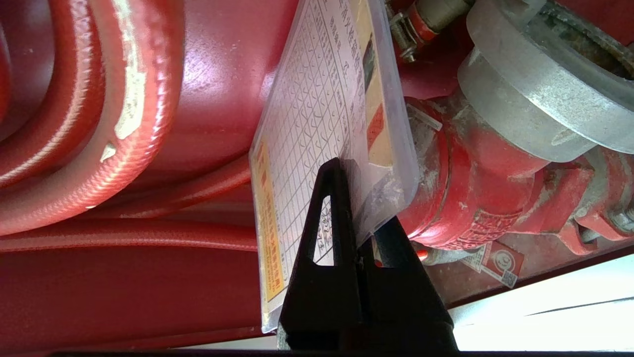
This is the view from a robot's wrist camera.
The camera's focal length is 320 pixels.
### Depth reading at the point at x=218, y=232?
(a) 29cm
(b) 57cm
a

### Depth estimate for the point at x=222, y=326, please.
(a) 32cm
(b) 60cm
a

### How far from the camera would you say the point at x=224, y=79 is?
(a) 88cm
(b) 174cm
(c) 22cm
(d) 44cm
c

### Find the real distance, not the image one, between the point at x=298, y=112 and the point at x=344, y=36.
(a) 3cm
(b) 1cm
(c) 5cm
c

